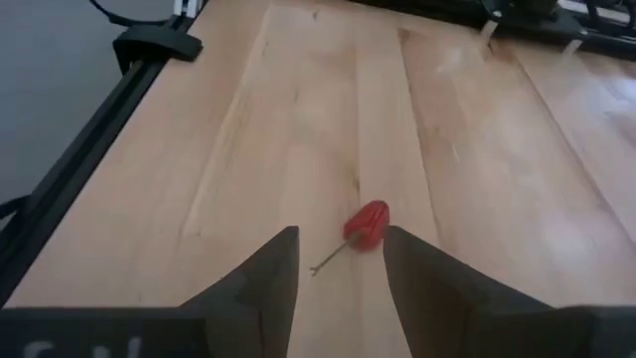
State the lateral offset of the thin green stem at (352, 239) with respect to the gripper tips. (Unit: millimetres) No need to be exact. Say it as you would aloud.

Right nine millimetres.

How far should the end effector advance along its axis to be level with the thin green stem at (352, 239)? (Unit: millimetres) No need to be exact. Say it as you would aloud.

Fifty-five millimetres.

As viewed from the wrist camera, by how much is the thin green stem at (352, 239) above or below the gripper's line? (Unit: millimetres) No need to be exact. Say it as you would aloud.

Down thirty-four millimetres.

